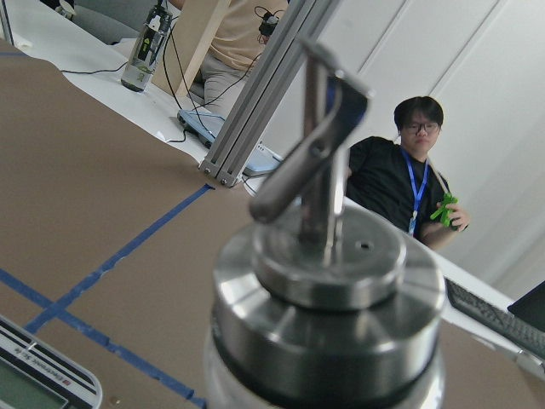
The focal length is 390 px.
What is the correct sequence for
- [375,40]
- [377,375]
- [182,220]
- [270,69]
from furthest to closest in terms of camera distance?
[375,40]
[270,69]
[182,220]
[377,375]

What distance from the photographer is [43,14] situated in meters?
1.281

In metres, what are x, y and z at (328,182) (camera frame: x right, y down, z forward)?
(0.020, -0.008, 0.146)

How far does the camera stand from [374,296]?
0.444 ft

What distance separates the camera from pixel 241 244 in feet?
0.546

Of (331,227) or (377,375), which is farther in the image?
(331,227)

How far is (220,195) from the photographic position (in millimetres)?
627

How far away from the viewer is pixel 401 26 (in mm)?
2276

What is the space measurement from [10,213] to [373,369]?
0.377m

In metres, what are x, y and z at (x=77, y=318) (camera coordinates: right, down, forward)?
(-0.158, 0.093, 0.318)

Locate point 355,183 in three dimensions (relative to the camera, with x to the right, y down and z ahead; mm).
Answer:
(362, -86, 1737)

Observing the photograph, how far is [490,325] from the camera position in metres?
1.034

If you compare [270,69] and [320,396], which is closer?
[320,396]

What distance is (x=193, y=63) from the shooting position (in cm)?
127.9

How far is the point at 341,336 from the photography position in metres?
0.128

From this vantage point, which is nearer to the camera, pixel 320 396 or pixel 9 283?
pixel 320 396

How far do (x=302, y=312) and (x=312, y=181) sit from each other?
0.046m

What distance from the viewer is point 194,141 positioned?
41.99 inches

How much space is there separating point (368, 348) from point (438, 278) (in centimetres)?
4.5

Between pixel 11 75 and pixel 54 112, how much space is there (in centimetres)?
10.4

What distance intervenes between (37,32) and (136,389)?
46.26 inches

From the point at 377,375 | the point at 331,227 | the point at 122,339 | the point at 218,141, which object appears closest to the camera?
the point at 377,375

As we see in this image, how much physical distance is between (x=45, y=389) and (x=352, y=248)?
0.219m
